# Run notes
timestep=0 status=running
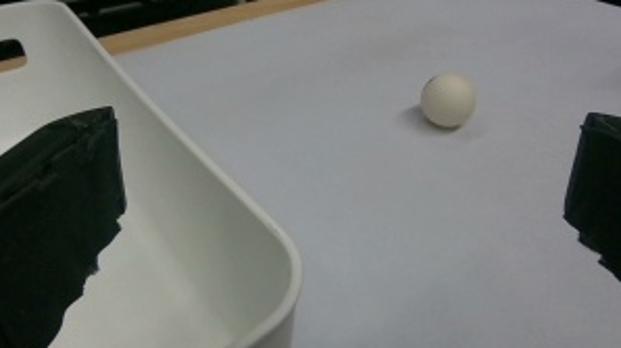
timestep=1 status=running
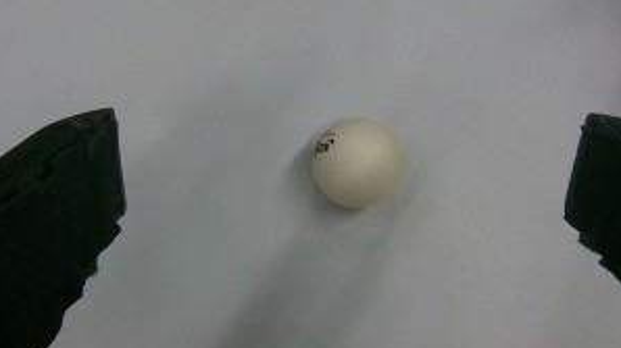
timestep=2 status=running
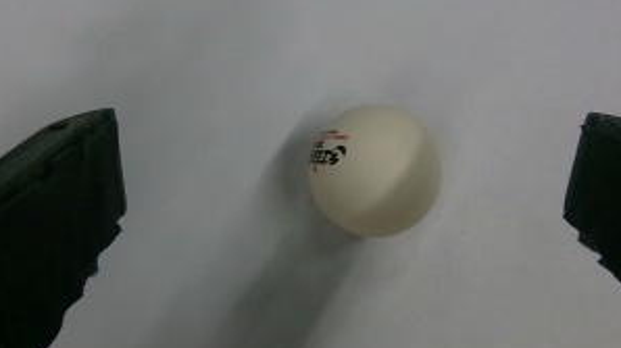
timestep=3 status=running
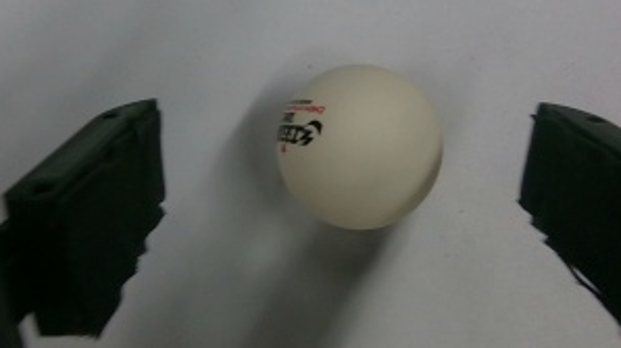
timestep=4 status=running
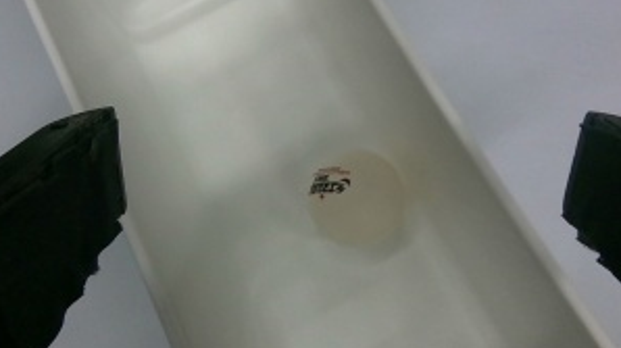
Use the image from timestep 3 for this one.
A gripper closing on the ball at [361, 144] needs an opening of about 38 mm.
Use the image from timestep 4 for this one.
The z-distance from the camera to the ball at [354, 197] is 209 mm.
